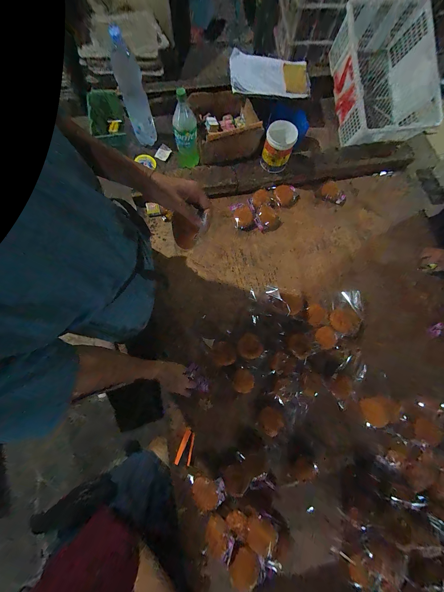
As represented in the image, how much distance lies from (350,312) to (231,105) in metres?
0.987

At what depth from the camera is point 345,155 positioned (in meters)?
0.936

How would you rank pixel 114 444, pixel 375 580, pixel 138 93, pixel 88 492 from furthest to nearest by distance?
pixel 114 444 > pixel 138 93 > pixel 88 492 > pixel 375 580

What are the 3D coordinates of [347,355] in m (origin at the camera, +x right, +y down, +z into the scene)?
(0.451, 0.214, 0.778)

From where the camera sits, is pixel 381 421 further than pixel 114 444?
No

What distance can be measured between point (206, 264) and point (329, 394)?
0.636 metres

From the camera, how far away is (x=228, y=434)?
701 mm

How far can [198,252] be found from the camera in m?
0.846

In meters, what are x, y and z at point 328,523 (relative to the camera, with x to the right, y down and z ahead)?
(0.315, 0.673, 0.640)

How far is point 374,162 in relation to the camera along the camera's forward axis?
96.1 centimetres

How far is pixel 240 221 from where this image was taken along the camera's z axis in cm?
87.4

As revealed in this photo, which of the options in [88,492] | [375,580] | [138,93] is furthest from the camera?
[138,93]

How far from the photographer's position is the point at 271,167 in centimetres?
85.1

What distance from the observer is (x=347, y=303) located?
0.812 m

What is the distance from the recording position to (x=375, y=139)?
2.982ft

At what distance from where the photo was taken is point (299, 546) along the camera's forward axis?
0.625 m

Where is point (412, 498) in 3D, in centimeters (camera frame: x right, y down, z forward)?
(55.8, 59.4, 63.6)

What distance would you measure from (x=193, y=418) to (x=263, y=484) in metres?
0.276

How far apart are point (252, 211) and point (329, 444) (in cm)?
87.4

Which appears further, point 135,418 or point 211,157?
point 211,157

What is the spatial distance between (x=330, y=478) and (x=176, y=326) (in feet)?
2.257

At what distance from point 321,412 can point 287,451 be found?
168 mm

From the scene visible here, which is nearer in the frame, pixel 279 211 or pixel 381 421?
pixel 381 421
